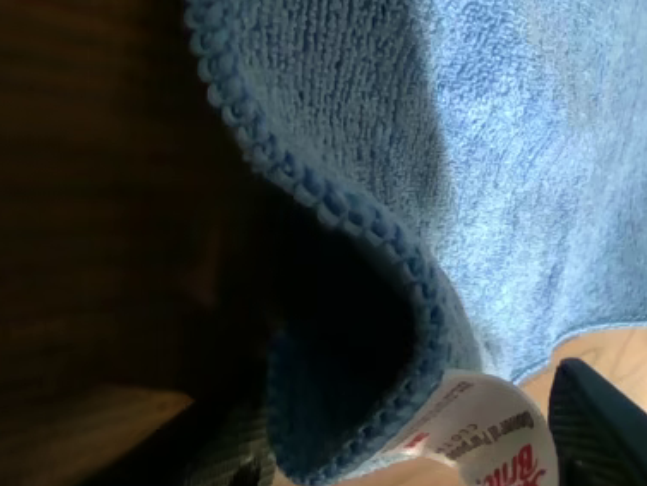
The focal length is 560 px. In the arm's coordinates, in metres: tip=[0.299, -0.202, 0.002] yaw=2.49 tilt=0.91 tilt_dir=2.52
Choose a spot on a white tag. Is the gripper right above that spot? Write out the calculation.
White tag: at (477, 428)
Going straight down, the gripper lands at: (401, 386)
Offset right in the picture ≈ 0.002 m
Offset up in the picture ≈ -0.003 m
Picture right, in the arm's axes = (cos(yaw), sin(yaw)) = (cos(2.49), sin(2.49)) = (-0.795, 0.606)
Picture up, in the arm's axes = (-sin(yaw), cos(yaw)) = (-0.606, -0.795)
Move = offset right × picture right + offset up × picture up = 0.002 × (-0.795, 0.606) + (-0.003) × (-0.606, -0.795) = (0.000, 0.004) m
Goal = tip + move = (0.299, -0.202) + (0.000, 0.004) = (0.299, -0.198) m
Distance to move = √(0.000² + 0.004²) = 0.004 m
Lined up (within 0.02 m)? 0.004 < 0.02, so yes
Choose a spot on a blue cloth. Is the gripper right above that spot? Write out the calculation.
Blue cloth: at (493, 48)
Going straight down, the gripper lands at: (401, 386)
Offset right in the picture ≈ 0.049 m
Offset up in the picture ≈ 0.048 m
Picture right, in the arm's axes = (cos(yaw), sin(yaw)) = (cos(2.49), sin(2.49)) = (-0.795, 0.606)
Picture up, in the arm's axes = (-sin(yaw), cos(yaw)) = (-0.606, -0.795)
Move = offset right × picture right + offset up × picture up = 0.049 × (-0.795, 0.606) + 0.048 × (-0.606, -0.795) = (-0.068, -0.008) m
Goal = tip + move = (0.299, -0.202) + (-0.068, -0.008) = (0.231, -0.210) m
Distance to move = √((-0.068)² + (-0.008)²) = 0.068 m
Lined up (within 0.02 m)? 0.068 ≥ 0.02, so no
